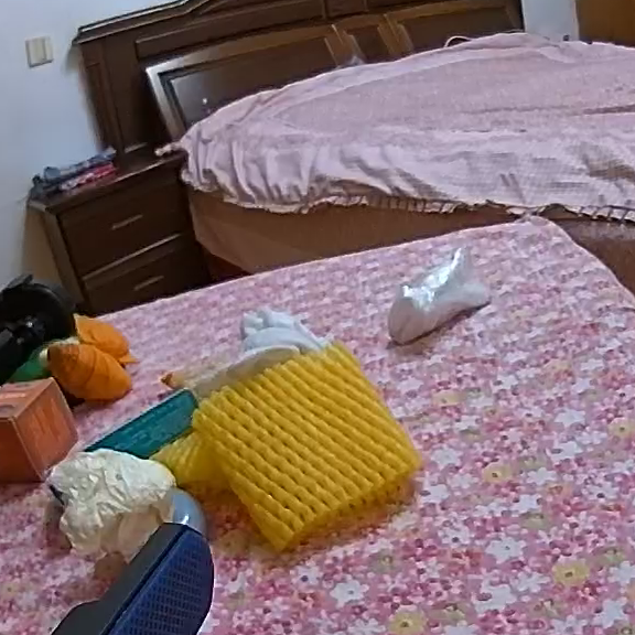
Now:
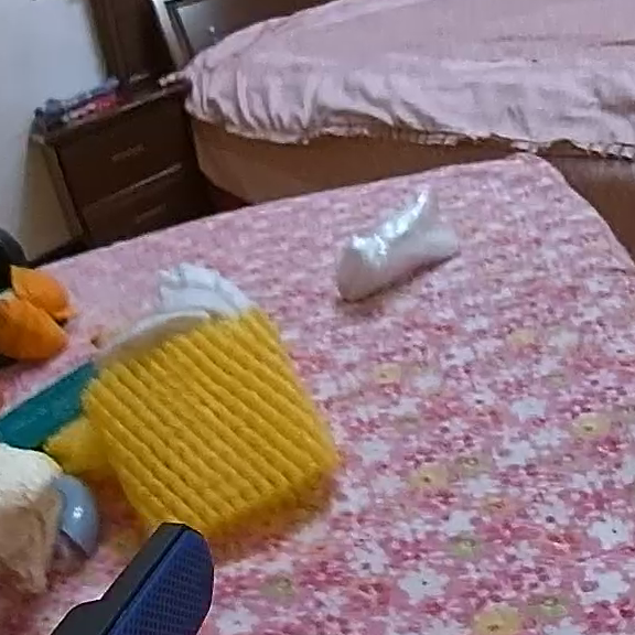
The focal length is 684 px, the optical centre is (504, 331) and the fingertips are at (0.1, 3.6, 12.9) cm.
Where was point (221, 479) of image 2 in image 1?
[327, 478]
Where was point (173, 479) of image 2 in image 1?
[285, 479]
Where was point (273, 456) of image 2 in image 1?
[369, 459]
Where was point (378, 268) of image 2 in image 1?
[427, 314]
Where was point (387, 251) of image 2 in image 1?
[433, 299]
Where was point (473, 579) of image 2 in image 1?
[546, 542]
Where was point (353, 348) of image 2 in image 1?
[412, 380]
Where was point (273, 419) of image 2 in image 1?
[366, 430]
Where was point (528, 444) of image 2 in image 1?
[575, 444]
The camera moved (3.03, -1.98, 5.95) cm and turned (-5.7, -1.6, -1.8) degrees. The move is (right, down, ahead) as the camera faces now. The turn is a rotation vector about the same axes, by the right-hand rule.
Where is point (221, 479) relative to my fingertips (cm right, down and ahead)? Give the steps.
In image 1: (327, 478)
Lens distortion: too large to triangulate
Estimated depth ≈ 21.5 cm
Right of the camera ≈ -9.6 cm
Down from the camera ≈ 5.0 cm
From the fingertips = (right, down, depth) - fingertips = (-9.6, 5.0, 21.5) - (0.1, 3.6, 12.9) = (-9.7, 1.4, 8.6) cm
Between the fingers? no
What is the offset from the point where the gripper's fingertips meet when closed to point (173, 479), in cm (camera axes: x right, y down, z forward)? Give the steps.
In image 1: (285, 479)
Lens distortion: too large to triangulate
Estimated depth ≈ 21.1 cm
Right of the camera ≈ -11.4 cm
Down from the camera ≈ 5.1 cm
From the fingertips = (right, down, depth) - fingertips = (-11.4, 5.1, 21.1) - (0.1, 3.6, 12.9) = (-11.5, 1.5, 8.2) cm
Between the fingers? no
